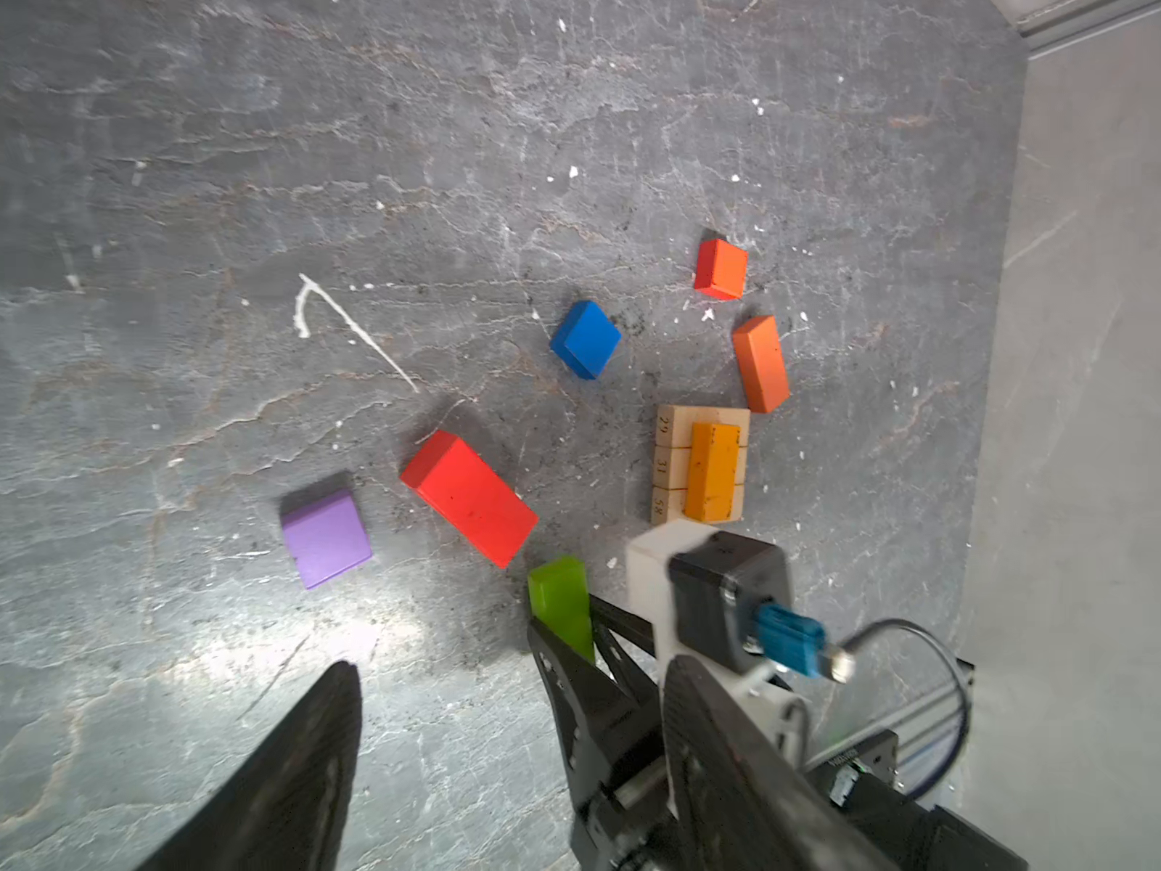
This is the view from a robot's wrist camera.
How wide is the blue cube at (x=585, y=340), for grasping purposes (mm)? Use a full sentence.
In reality, the blue cube at (x=585, y=340) is 33 mm wide.
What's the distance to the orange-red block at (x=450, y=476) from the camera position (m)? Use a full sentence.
The distance from the camera to the orange-red block at (x=450, y=476) is 0.218 m.
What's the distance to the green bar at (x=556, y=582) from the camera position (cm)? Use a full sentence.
From the viewpoint of this photo, the green bar at (x=556, y=582) is 25.8 cm away.
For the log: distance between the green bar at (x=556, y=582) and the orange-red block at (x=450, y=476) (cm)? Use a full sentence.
The distance of the green bar at (x=556, y=582) from the orange-red block at (x=450, y=476) is about 8.6 cm.
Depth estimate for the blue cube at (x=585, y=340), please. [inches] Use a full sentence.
From the lens, the blue cube at (x=585, y=340) is about 10.4 in away.
